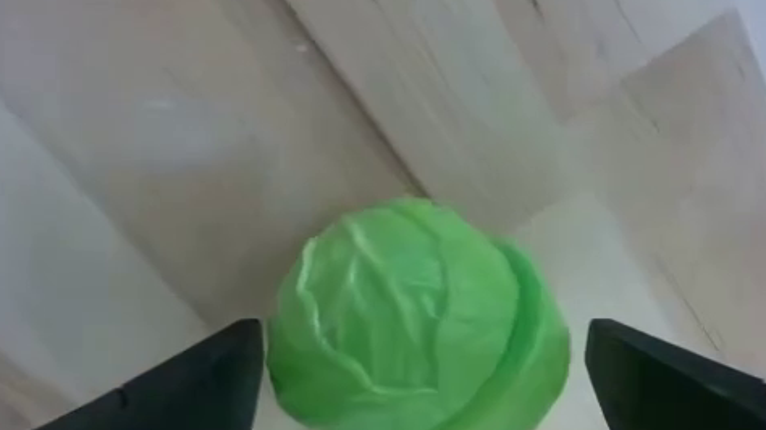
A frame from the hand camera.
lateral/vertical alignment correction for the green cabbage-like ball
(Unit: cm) Left by 0.6 cm and up by 1.3 cm.
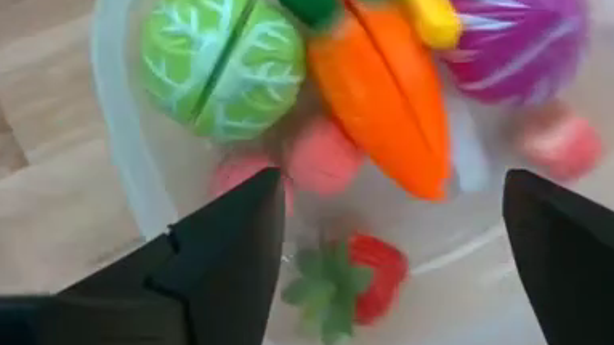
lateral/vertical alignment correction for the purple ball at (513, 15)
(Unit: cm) Right by 4.1 cm and up by 2.5 cm.
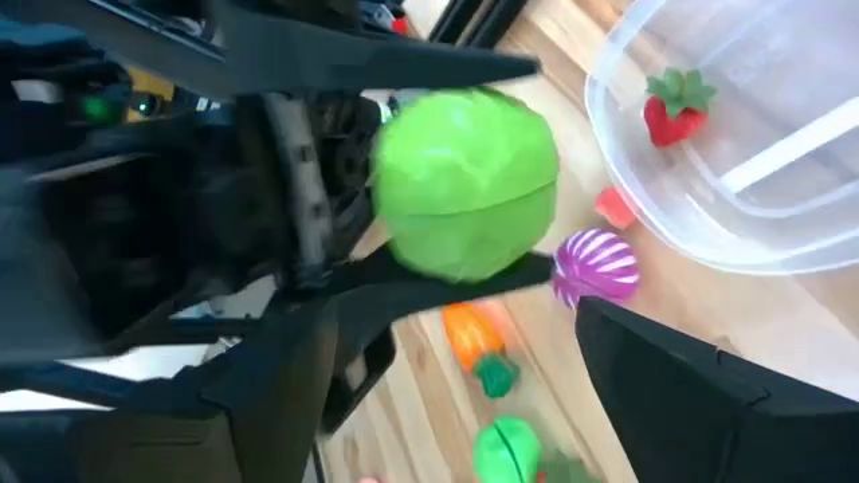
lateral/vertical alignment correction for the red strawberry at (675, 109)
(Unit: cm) Right by 12.5 cm and up by 4.1 cm.
